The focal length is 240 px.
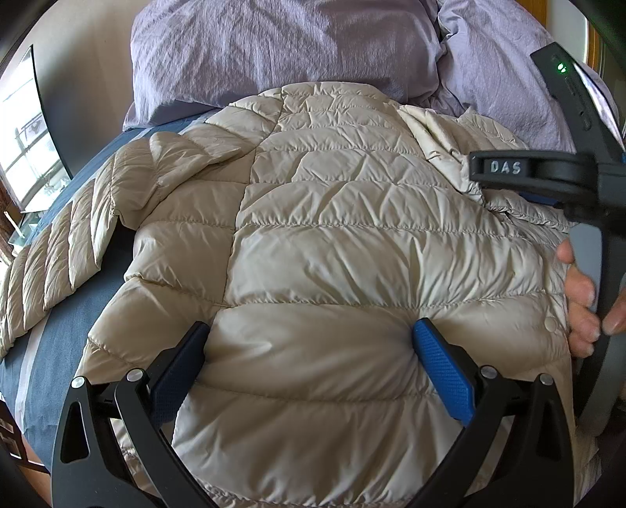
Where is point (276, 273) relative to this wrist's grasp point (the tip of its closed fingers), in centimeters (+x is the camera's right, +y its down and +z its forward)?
(-1.6, -2.5, -2.3)

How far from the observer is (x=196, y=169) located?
0.514 feet

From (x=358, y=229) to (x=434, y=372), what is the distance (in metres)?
0.075

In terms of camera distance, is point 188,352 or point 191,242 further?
point 191,242

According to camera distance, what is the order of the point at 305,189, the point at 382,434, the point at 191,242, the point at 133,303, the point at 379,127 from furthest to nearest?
the point at 379,127 > the point at 305,189 > the point at 191,242 > the point at 133,303 > the point at 382,434

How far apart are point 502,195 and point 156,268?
21.8cm

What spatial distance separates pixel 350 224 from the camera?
4.64 inches

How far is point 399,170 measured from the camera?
0.485ft

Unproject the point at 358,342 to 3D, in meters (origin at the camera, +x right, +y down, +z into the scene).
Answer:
(0.019, 0.036, 0.089)

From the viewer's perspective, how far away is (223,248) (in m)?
0.118

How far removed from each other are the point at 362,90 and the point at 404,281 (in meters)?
0.257

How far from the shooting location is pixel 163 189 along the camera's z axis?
141 mm

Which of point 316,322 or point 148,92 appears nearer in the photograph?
point 316,322

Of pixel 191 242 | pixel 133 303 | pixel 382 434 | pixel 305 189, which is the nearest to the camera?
pixel 382 434

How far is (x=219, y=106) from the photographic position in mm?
304

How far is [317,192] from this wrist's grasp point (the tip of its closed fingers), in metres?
0.070

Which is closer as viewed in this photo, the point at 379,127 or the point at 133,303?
the point at 133,303

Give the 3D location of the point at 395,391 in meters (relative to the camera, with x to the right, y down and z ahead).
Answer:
(0.034, 0.056, 0.080)

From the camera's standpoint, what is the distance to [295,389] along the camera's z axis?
0.080m

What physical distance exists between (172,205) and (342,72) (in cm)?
29.4

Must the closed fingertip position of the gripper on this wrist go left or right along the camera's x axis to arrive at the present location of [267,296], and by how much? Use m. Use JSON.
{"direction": "left", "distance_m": 0.019}

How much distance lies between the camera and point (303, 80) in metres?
0.280

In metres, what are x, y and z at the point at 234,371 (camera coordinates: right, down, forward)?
(-0.032, 0.049, 0.085)

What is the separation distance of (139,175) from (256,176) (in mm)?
98

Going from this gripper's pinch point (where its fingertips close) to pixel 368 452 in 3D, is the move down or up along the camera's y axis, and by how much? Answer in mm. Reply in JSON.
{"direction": "down", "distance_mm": 40}

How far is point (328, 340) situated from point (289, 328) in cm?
1.6

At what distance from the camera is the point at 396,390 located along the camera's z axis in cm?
8.0
